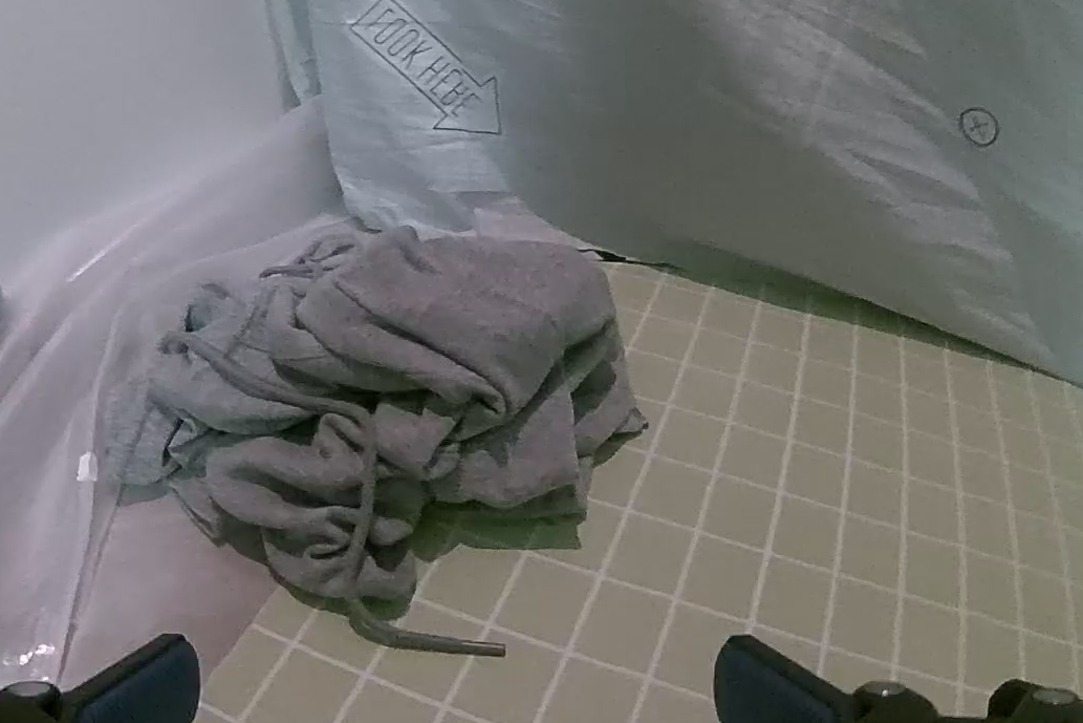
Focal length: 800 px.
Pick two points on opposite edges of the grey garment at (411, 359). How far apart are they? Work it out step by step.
Actual size ≈ 18.2 cm
Edge pixels: (276, 576), (486, 240)
Apparent size = √((486 − 276)² + (576 − 240)²) = 396 px
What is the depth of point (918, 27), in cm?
35.5
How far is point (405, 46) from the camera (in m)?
0.47
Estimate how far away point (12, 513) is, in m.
0.35
